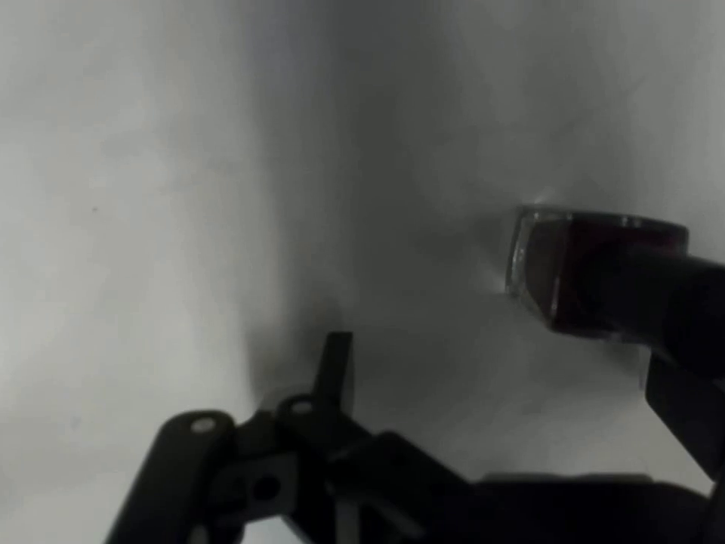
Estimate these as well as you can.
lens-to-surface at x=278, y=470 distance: 114 mm
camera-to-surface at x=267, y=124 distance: 155 mm
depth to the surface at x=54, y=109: 157 mm
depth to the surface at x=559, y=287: 117 mm
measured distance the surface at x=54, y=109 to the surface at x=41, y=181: 20 mm
